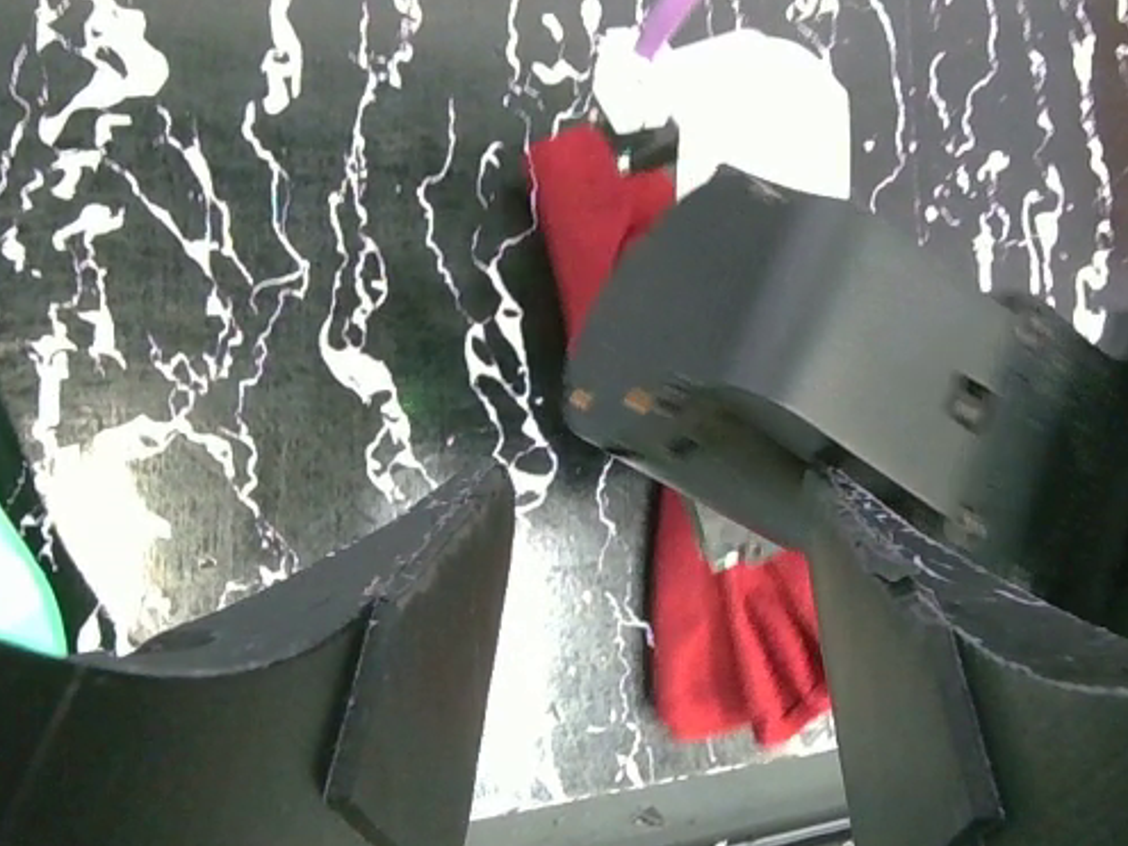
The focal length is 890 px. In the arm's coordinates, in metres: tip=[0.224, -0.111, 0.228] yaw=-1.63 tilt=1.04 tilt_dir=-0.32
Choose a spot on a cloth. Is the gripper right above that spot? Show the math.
Cloth: pixel (734, 632)
Where the gripper would land: (645, 483)
Error right in the picture ≈ 0.120 m
Error up in the picture ≈ -0.065 m
Picture right, in the arm's axes = (cos(yaw), sin(yaw)) = (cos(-1.63), sin(-1.63)) = (-0.059, -0.998)
Picture up, in the arm's axes = (-sin(yaw), cos(yaw)) = (0.998, -0.059)
Move = error right × picture right + error up × picture up = 0.120 × (-0.059, -0.998) + (-0.065) × (0.998, -0.059) = (-0.072, -0.116) m
Goal = tip + move = (0.224, -0.111) + (-0.072, -0.116) = (0.152, -0.227) m
Length of the move = √((-0.072)² + (-0.116)²) = 0.137 m
Lined up (within 0.02 m)? 0.137 ≥ 0.02, so no
